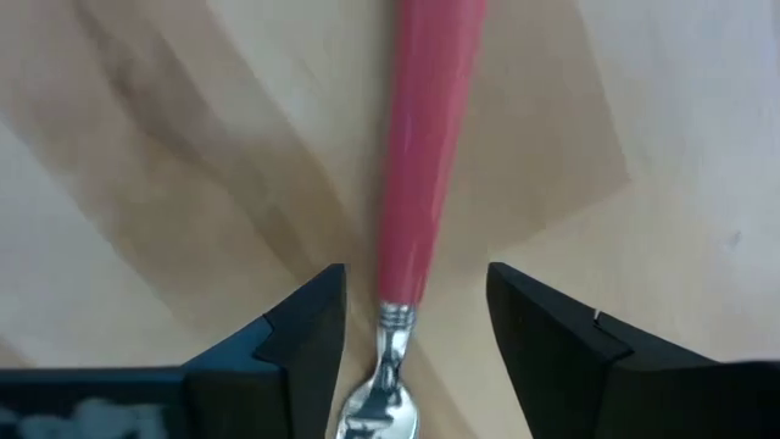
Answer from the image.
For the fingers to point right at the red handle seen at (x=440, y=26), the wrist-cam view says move up.
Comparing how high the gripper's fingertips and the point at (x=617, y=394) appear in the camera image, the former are higher.
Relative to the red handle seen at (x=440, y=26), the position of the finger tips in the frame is lower.
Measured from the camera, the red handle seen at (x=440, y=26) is 91 millimetres away.
